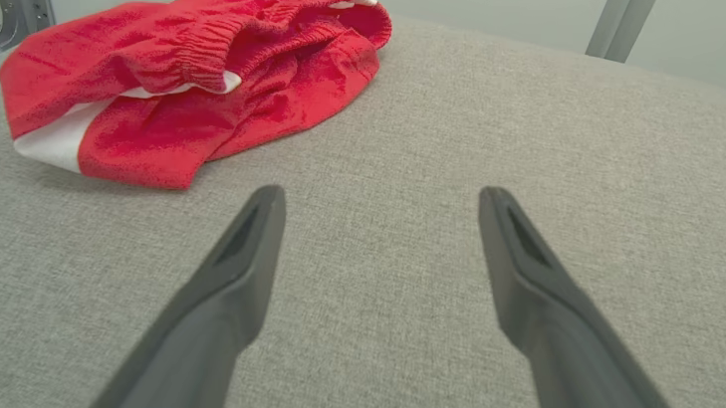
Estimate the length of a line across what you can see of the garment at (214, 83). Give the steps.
Actual span ≈ 19.8 cm
Edge pixels: (10, 126), (378, 49)
Span in pixels = √((378 - 10)² + (126 - 49)²) = 376 px
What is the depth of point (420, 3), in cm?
75.7
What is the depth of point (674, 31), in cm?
73.3
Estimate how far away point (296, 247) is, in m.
0.213
